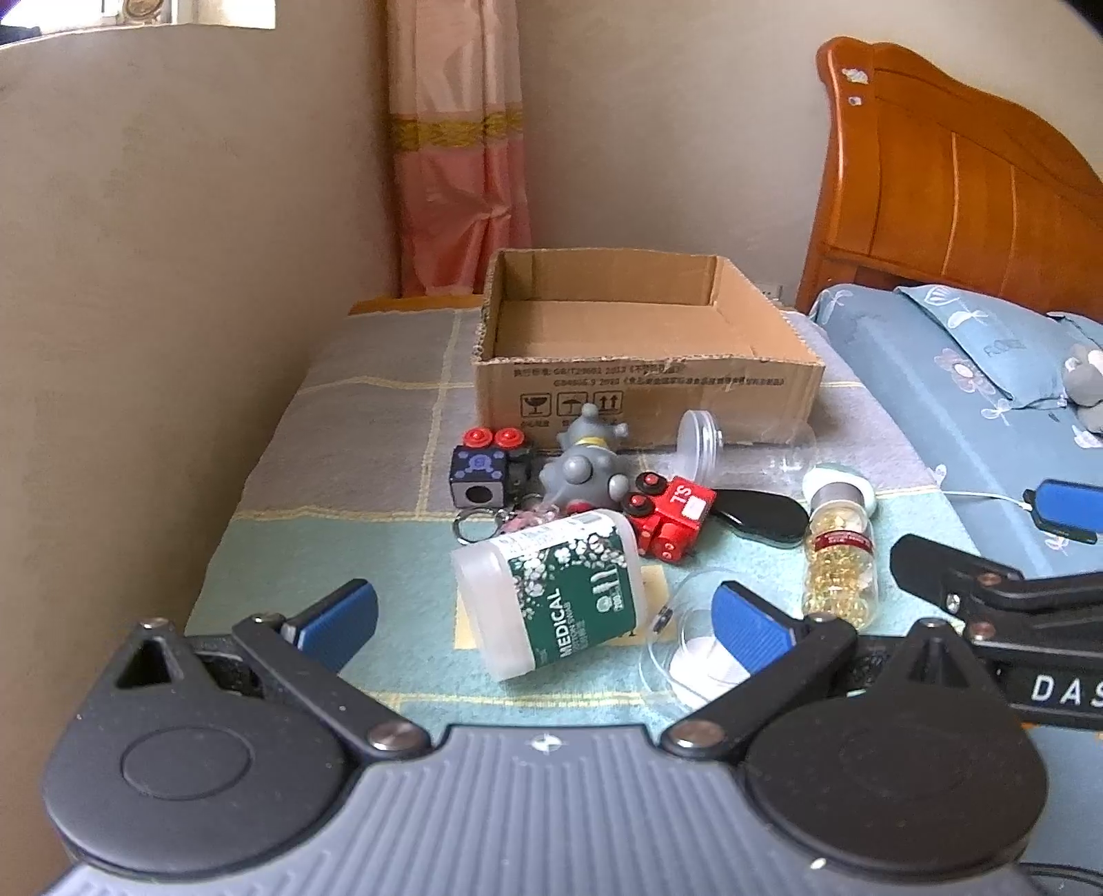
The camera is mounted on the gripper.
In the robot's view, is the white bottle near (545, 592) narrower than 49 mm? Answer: No.
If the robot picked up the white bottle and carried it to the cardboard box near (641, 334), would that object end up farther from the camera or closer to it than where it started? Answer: farther
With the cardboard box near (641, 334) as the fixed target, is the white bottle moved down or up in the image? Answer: up
